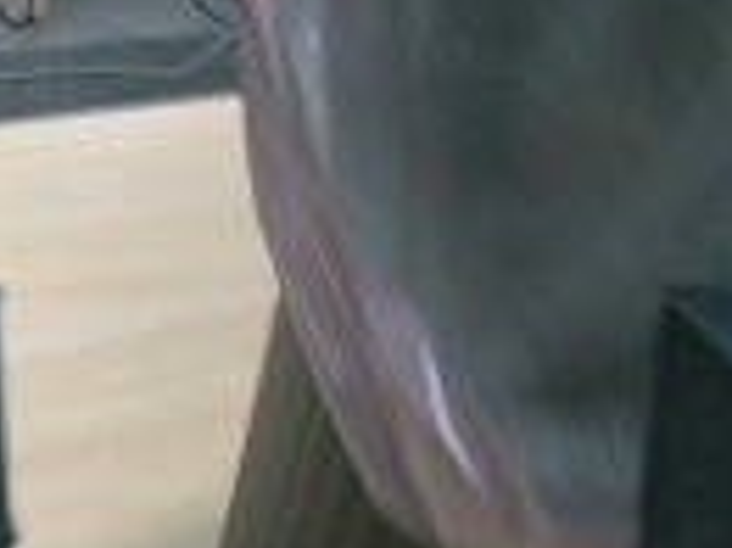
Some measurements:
* **more remote of the spot at pixel [64, 109] and the spot at pixel [444, 41]:** spot at pixel [64, 109]
* **the spot at pixel [170, 58] distance to camera (centimeters):** 182.4
* **camera-to-spot at pixel [723, 489] distance (centimeters):** 9.1
* **range the spot at pixel [170, 58] to the spot at pixel [332, 13] (centimeters):** 172.3
* **the spot at pixel [103, 265] distance from lens (centimeters):** 40.1
* **the spot at pixel [287, 366] vs the spot at pixel [332, 13] nearer:** spot at pixel [332, 13]
